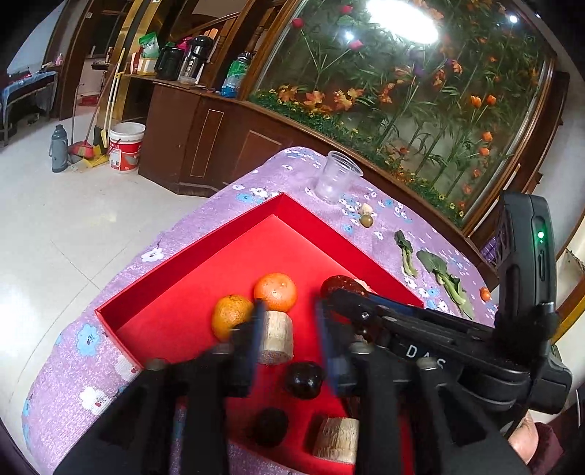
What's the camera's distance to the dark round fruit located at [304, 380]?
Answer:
Around 12.6 centimeters
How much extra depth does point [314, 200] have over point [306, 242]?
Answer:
Around 11.9 centimeters
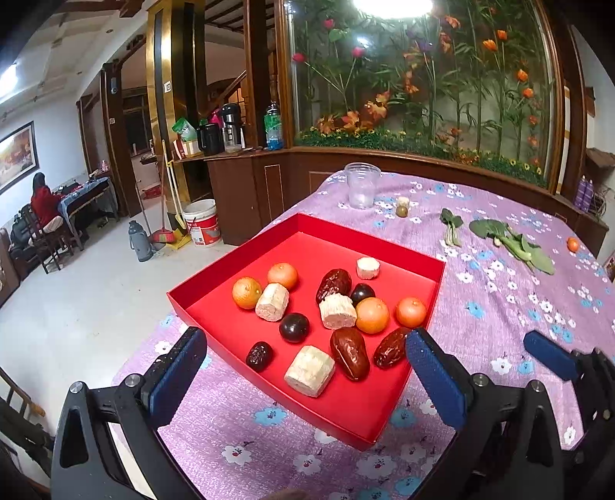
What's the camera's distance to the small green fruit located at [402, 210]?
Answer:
Around 43.6 centimeters
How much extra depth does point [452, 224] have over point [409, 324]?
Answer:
Around 18.3 centimeters
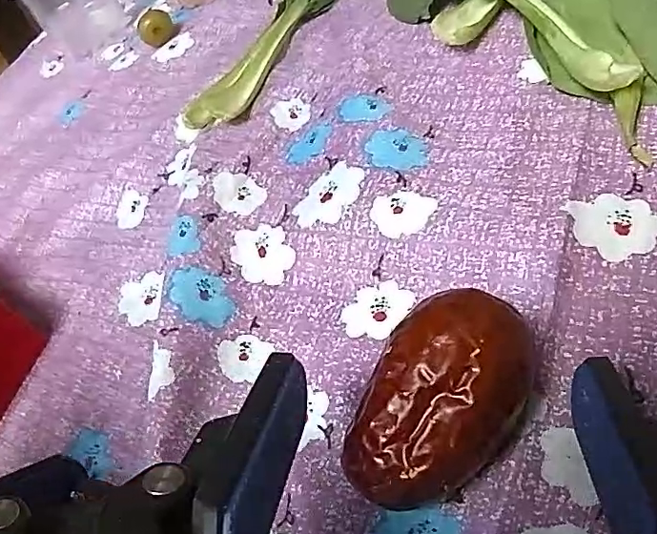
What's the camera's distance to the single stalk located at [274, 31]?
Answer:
Around 27.0 centimeters
